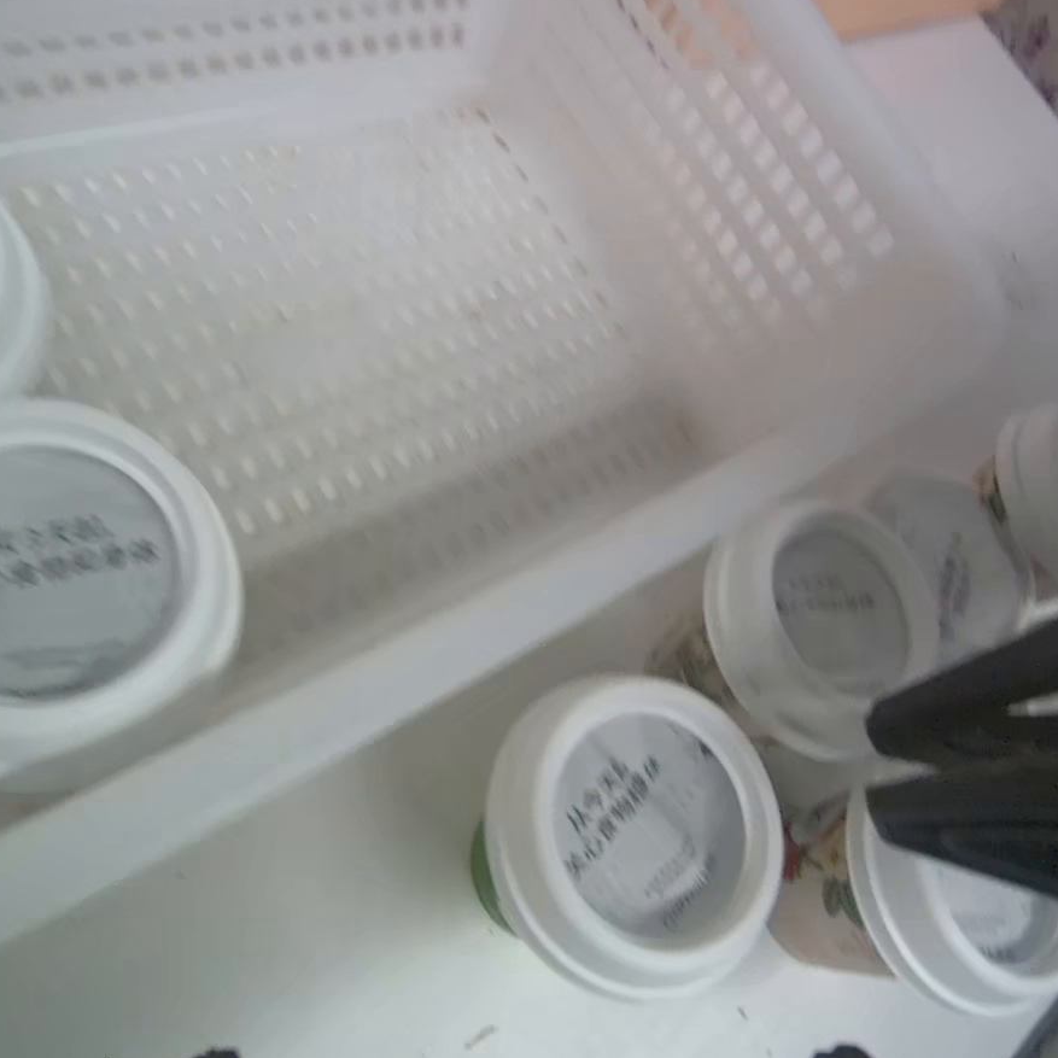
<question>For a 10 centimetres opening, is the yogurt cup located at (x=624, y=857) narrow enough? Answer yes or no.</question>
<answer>yes</answer>
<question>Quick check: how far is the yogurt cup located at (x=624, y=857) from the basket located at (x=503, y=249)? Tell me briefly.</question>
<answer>It comes to 24.2 centimetres.</answer>
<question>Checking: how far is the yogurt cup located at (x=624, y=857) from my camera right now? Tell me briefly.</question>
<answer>Close to 19.4 centimetres.</answer>
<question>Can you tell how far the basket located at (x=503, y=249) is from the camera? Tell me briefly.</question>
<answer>Approximately 33.1 centimetres.</answer>
